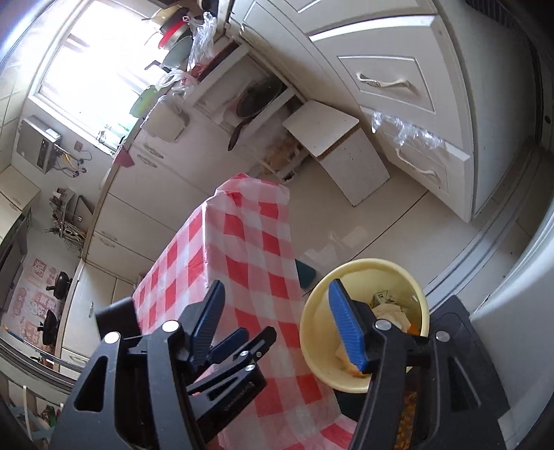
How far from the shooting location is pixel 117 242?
1239mm

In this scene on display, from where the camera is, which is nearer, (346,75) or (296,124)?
(346,75)

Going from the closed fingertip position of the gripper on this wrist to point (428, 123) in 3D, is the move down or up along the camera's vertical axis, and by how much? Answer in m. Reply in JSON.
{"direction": "up", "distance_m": 0.219}

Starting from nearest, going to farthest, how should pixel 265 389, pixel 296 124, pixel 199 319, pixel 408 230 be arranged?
pixel 199 319 → pixel 265 389 → pixel 408 230 → pixel 296 124

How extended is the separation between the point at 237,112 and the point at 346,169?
24.06 inches

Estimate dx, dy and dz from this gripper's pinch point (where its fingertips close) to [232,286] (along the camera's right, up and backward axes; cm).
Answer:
(-7.4, -5.5, -21.1)

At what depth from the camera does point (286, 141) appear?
3.079 ft

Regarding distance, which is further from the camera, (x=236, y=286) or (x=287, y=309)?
(x=287, y=309)

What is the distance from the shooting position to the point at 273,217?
57.6 cm

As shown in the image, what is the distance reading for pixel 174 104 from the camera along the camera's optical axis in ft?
2.596

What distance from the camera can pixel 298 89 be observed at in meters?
0.760

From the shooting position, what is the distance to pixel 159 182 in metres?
1.097

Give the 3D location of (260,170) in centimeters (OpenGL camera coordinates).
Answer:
(-9.8, 35.6, -120.8)

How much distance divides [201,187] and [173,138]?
374 mm

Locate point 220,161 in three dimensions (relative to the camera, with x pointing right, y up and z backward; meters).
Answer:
(-0.322, 0.397, -1.129)

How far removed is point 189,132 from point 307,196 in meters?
0.698

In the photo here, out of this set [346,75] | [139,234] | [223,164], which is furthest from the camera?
[139,234]

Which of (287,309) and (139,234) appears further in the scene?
(139,234)

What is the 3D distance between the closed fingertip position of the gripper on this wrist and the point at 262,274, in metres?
0.307

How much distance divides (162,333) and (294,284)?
439mm

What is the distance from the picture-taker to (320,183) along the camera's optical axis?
86.9cm

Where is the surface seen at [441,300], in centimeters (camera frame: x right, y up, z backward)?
(40.8, -17.2, -39.1)

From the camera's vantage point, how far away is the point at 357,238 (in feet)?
2.107

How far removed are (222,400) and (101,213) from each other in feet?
4.987

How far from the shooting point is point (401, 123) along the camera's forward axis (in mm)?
337

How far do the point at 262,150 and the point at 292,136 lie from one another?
15.5cm

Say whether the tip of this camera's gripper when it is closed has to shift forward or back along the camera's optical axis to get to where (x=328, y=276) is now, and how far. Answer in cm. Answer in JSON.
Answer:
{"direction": "forward", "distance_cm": 22.9}
